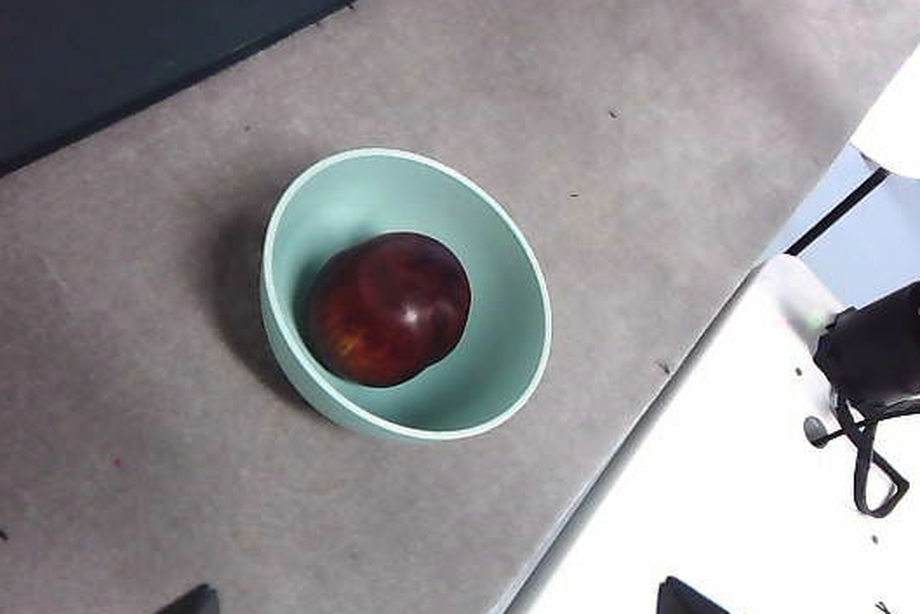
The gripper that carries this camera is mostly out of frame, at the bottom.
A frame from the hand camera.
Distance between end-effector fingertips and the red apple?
approximately 18.4 centimetres
